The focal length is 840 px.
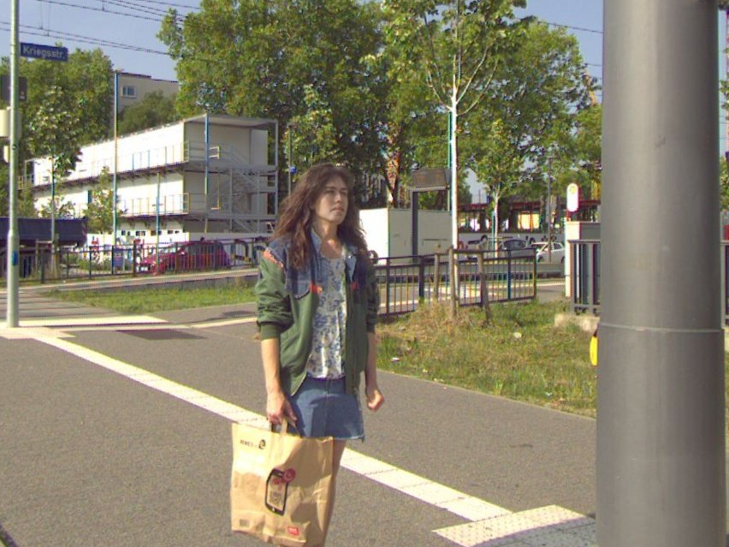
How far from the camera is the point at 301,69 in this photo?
192 feet

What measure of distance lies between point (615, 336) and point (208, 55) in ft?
197

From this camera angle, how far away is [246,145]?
52.1 metres

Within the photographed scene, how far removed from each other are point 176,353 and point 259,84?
173 ft

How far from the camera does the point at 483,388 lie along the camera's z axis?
852cm

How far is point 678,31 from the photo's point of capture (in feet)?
11.7

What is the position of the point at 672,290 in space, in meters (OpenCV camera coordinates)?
(1.22, 0.06, 3.62)

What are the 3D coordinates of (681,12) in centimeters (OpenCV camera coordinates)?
(126, -101, 354)

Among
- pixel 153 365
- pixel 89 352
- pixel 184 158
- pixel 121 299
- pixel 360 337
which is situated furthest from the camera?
pixel 184 158

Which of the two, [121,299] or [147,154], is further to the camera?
[147,154]

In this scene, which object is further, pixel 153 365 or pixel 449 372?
pixel 449 372

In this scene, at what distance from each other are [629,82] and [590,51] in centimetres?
24

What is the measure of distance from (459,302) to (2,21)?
8.18m

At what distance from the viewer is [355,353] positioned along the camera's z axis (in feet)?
11.3

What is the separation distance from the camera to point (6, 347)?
922cm

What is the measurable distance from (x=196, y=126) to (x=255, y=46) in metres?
11.1

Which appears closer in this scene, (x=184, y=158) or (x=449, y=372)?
(x=449, y=372)

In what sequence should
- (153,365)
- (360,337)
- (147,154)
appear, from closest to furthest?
(360,337), (153,365), (147,154)

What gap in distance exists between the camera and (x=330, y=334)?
11.0ft

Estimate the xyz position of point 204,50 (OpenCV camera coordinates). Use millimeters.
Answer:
(-11890, -15827, 60453)

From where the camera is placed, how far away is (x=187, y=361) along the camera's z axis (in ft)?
29.7

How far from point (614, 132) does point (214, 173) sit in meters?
48.6

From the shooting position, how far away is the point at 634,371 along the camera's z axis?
3610 mm
